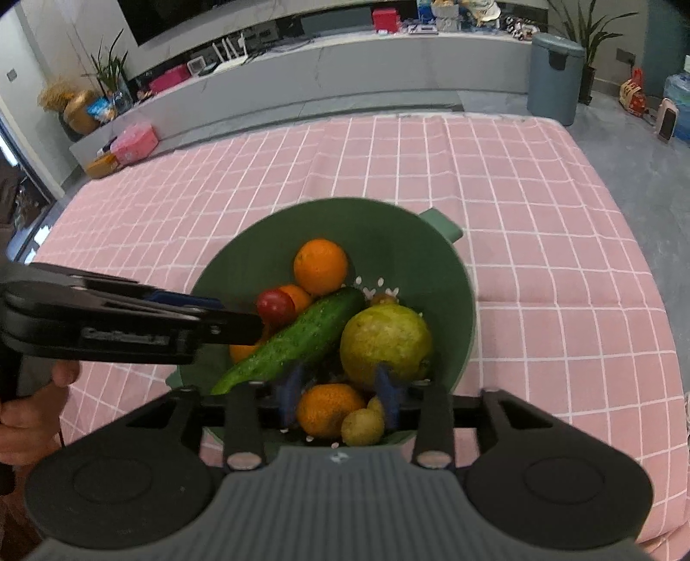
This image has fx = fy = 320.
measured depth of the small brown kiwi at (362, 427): 172 mm
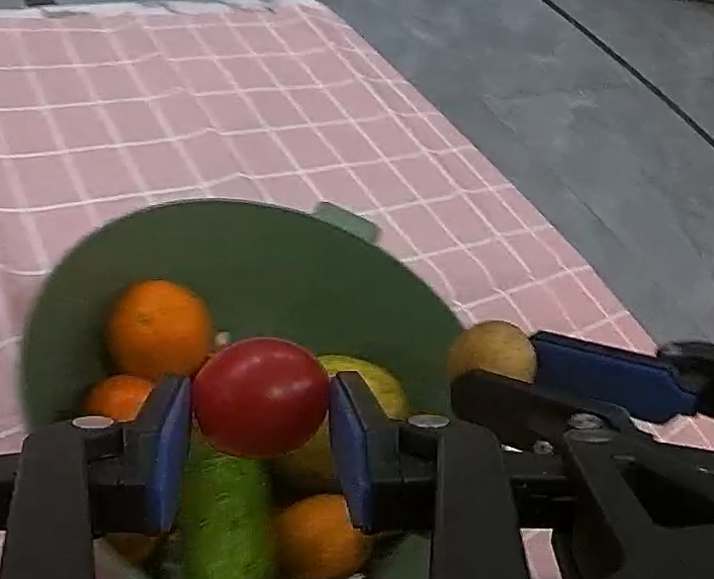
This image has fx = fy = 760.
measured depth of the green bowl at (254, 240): 337 mm
